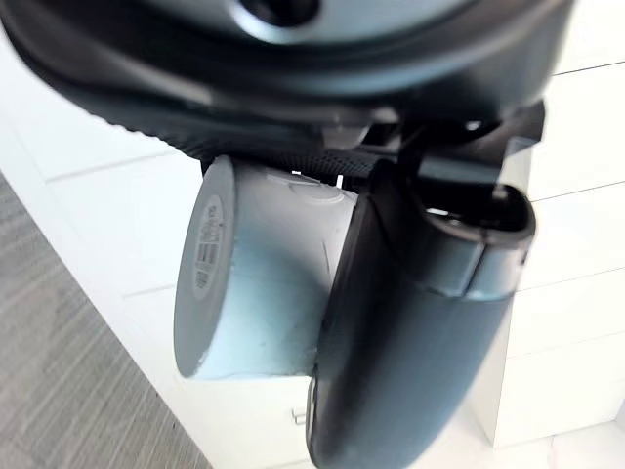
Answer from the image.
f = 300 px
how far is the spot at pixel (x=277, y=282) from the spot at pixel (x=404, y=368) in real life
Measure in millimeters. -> Going straight from the spot at pixel (x=404, y=368) to the spot at pixel (x=277, y=282) covers 34 mm.
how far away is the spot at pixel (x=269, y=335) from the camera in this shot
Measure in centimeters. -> Looking through the camera, the spot at pixel (x=269, y=335) is about 7.1 cm away.
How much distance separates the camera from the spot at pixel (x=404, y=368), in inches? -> The z-distance from the camera to the spot at pixel (x=404, y=368) is 2.3 in.
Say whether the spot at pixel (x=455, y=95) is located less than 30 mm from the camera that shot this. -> No
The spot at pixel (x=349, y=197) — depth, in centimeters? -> In camera coordinates, the spot at pixel (x=349, y=197) has a depth of 9.1 cm.
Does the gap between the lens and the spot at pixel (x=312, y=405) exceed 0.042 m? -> Yes
